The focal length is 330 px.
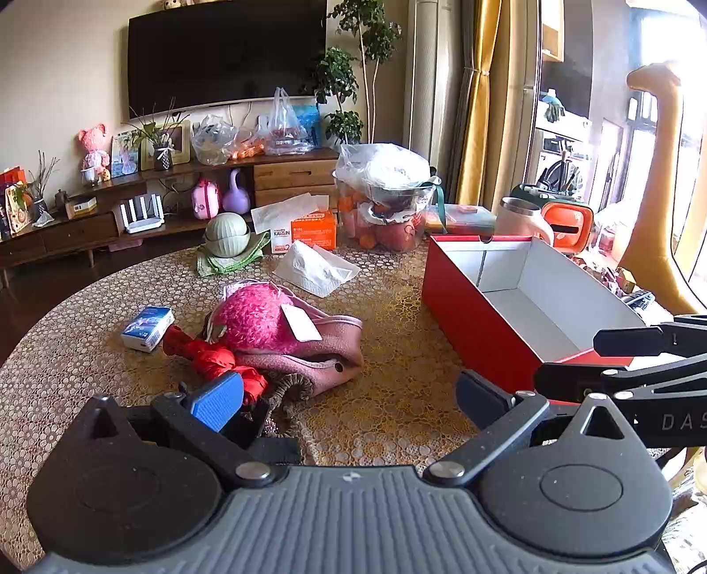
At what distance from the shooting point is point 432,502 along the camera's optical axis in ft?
0.165

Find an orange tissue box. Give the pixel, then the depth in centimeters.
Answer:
[312,230], 64.3 centimeters

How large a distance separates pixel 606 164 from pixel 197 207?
3.088 m

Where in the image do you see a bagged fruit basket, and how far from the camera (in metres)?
[385, 199], 0.628 metres

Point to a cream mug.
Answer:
(524,219)

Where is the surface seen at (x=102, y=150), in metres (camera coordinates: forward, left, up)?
(1.500, 1.565, 0.903)

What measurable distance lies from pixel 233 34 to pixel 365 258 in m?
1.745

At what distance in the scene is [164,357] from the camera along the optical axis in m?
0.397

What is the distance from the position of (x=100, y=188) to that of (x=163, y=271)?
1.495 metres

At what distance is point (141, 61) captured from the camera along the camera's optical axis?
1.281 metres

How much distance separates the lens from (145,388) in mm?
345

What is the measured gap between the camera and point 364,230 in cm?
67.8

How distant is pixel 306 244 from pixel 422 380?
38.0 cm

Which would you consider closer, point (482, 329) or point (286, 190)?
point (482, 329)

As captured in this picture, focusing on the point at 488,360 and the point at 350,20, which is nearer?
the point at 488,360

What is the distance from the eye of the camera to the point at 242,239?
61.3 centimetres

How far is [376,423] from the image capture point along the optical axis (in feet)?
1.087

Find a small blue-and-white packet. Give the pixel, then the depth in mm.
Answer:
(148,327), 404 mm

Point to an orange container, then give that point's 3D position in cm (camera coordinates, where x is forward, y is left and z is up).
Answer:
(568, 223), at (64.9, -51.4, 16.6)

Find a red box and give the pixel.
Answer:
(469, 318)

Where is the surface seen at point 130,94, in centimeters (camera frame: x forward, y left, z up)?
(136.9, 131.7, 119.1)

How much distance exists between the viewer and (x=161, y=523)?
0.130ft
